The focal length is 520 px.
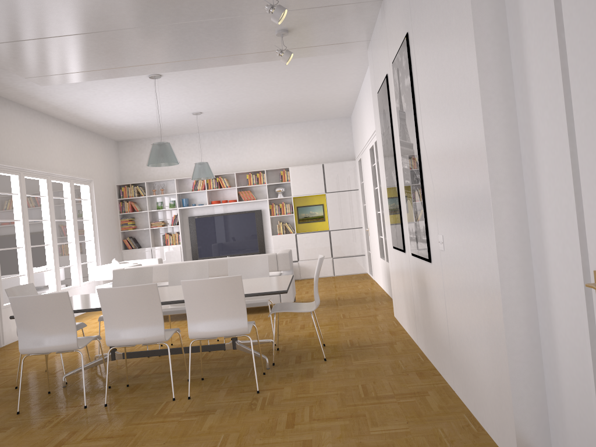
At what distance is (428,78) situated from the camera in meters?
3.49

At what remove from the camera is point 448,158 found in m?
3.17

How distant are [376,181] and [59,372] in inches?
214

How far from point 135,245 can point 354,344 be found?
7550mm

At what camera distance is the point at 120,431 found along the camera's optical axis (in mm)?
3479

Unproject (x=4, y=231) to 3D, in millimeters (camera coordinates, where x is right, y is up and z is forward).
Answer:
(-4153, -265, 7313)

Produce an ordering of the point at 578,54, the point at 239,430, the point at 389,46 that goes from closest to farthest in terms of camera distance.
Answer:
the point at 578,54 < the point at 239,430 < the point at 389,46

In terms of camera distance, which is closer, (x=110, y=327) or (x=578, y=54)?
(x=578, y=54)

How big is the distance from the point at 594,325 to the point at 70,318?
11.9 ft

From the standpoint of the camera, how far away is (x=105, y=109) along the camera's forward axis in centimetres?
881

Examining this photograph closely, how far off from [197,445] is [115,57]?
14.4ft

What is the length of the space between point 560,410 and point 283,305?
3.03m

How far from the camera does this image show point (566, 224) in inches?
82.7

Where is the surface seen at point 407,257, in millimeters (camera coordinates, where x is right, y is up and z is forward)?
(1063, -435, 4999)

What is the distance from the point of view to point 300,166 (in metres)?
11.3

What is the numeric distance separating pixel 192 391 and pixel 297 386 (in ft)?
2.84

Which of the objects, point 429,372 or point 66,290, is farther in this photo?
point 66,290

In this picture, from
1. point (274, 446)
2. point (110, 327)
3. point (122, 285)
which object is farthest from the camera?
point (122, 285)

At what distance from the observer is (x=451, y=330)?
3.51 meters

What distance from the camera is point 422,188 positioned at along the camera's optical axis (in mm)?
3960

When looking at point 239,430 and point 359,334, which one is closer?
point 239,430

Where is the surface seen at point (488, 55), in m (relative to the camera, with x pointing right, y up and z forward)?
(0.92, 0.76, 2.49)

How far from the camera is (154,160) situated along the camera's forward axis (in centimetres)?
699
